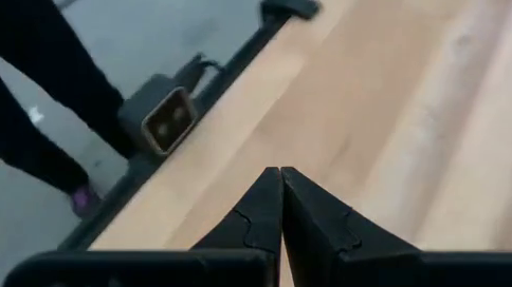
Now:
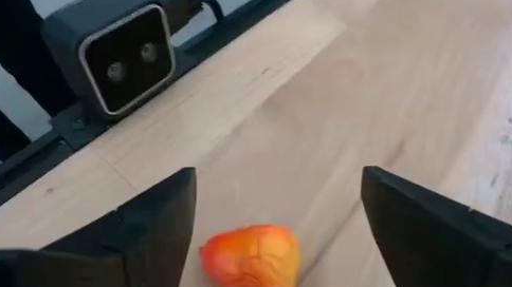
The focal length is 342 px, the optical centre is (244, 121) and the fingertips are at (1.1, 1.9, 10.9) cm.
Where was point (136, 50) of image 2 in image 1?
[171, 114]
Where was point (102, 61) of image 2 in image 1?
[154, 127]
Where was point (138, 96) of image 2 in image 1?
[176, 139]
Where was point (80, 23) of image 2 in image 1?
[140, 110]
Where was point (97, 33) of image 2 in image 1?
[150, 113]
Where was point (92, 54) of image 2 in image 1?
[149, 124]
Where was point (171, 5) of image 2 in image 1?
[187, 80]
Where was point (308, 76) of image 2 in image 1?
[283, 103]
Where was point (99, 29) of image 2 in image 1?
[151, 110]
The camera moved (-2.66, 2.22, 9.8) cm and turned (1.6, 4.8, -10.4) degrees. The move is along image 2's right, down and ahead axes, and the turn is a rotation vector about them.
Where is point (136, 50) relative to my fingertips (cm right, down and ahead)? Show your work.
Same point in image 1: (171, 114)
Lens distortion: small
With the camera's turn undone = (171, 114) rotated by (-1.6, -4.8, 10.4) degrees = (142, 107)
Shift in y = 107 - 50 = 57 px
Pixels from centre = 107 - 121 = -14 px
Depth = (focal length * move down - pixels from centre * move ahead) / shift = (342 * 2.22 - (-14) * 9.8) / 57 = (759.24 - (-137.2)) / 57 = 896.44 / 57 = 15.7 cm
Right of the camera = (x - centre x) * depth / focal length = (136 - 244) * 15.7 / 342 = -5.0 cm
Down from the camera = (y - centre y) * depth / focal length = (50 - 121) * 15.7 / 342 = -3.3 cm
Offset = (right, down, depth) - fingertips = (-5.0, -3.3, 15.7) - (1.1, 1.9, 10.9) = (-6.1, -5.2, 4.8) cm
Between the fingers? no
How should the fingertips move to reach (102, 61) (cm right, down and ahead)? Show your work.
Same point in image 1: (154, 127)
Lens distortion: small
With the camera's turn undone = (154, 127) rotated by (-1.6, -4.8, 10.4) degrees = (122, 117)
Shift in y = 117 - 61 = 56 px
Pixels from centre = 117 - 121 = -4 px
Depth = (focal length * move down - pixels from centre * move ahead) / shift = (342 * 2.22 - (-4) * 9.8) / 56 = (759.24 - (-39.2)) / 56 = 798.44 / 56 = 14.3 cm
Right of the camera = (x - centre x) * depth / focal length = (102 - 244) * 14.3 / 342 = -5.9 cm
Down from the camera = (y - centre y) * depth / focal length = (61 - 121) * 14.3 / 342 = -2.5 cm
Offset = (right, down, depth) - fingertips = (-5.9, -2.5, 14.3) - (1.1, 1.9, 10.9) = (-7.0, -4.4, 3.4) cm
Between the fingers? no
